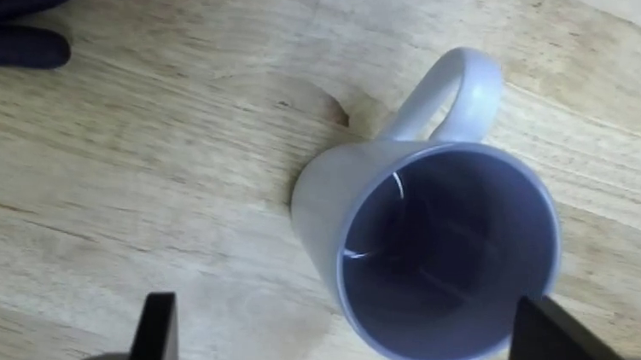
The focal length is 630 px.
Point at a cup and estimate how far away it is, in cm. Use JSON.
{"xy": [422, 212], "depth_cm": 33.1}
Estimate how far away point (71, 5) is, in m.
0.31
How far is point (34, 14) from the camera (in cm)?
31.3
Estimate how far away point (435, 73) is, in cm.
26.2
